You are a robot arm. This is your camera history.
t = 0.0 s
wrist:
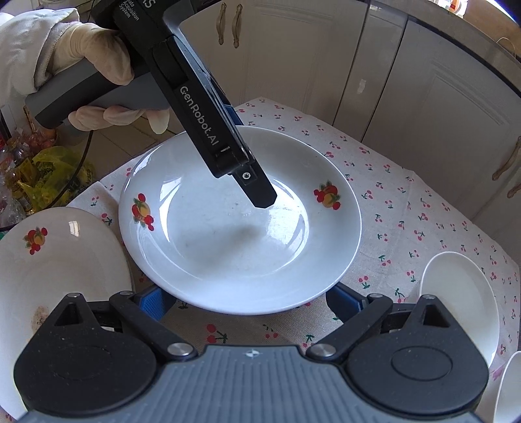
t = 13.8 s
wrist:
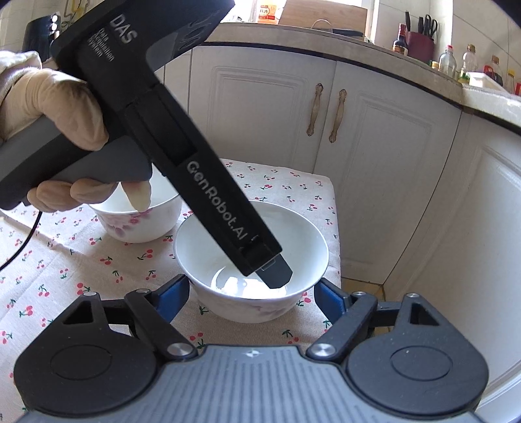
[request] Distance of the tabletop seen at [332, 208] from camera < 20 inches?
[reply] yes
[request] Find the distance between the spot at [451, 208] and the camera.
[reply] Close to 18.5 inches.
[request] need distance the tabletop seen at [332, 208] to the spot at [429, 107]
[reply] Close to 18.1 inches.
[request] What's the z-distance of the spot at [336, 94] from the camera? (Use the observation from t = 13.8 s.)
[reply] The depth is 19.9 inches.
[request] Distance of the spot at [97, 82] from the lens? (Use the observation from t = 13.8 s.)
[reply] The depth is 2.9 inches.
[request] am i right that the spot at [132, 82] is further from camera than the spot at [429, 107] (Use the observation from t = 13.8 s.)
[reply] no
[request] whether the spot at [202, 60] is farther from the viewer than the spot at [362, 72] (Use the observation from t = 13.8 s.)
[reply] yes
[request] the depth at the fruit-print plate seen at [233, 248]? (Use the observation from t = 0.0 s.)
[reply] Around 6.3 inches.
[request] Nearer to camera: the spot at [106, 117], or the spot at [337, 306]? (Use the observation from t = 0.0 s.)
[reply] It looks like the spot at [337, 306] is nearer.
